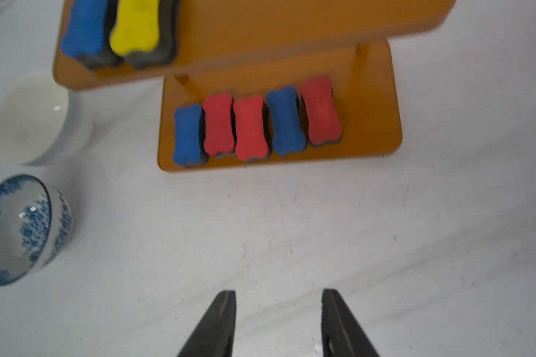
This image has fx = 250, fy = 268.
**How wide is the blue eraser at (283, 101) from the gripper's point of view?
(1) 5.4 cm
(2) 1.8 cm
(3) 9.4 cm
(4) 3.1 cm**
(4) 3.1 cm

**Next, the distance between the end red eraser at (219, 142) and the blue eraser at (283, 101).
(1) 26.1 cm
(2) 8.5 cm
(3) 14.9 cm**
(2) 8.5 cm

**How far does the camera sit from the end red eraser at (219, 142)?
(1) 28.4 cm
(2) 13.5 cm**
(1) 28.4 cm

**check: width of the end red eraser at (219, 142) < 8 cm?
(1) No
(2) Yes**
(2) Yes

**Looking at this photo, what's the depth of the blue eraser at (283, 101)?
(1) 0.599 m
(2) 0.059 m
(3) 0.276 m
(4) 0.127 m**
(3) 0.276 m

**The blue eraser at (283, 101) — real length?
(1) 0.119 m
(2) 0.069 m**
(2) 0.069 m

